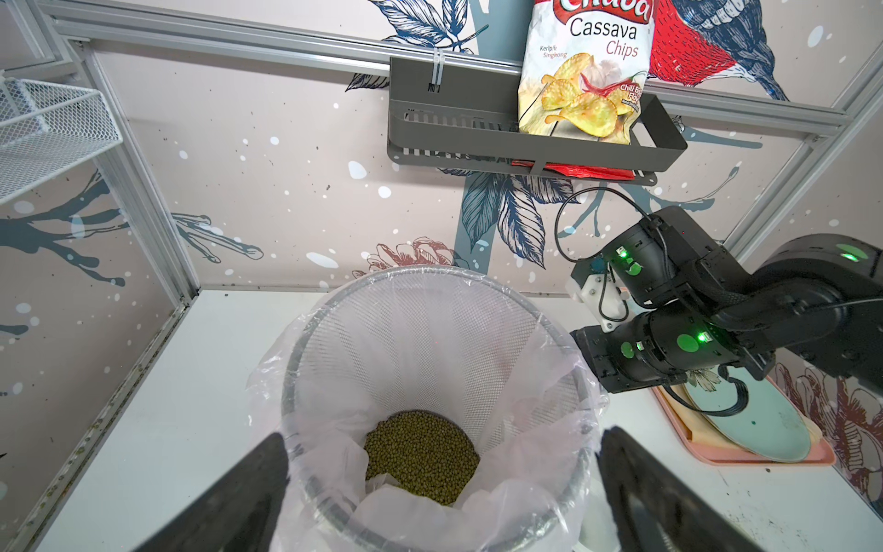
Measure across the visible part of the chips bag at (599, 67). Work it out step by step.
Real size ~ 15.9 cm
Endpoints: (524, 59), (647, 73)
Size in pixels = sqrt((647 - 524)**2 + (73 - 59)**2) = 124 px
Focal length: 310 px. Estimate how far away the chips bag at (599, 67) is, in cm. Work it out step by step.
Depth = focal length * real size / size in pixels = 310 * 15.9 / 124 = 39.8 cm
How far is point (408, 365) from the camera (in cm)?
40.4
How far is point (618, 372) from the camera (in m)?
0.324
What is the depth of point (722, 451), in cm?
49.9
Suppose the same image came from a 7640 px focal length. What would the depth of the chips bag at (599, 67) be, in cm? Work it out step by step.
Depth = focal length * real size / size in pixels = 7640 * 15.9 / 124 = 979.6 cm
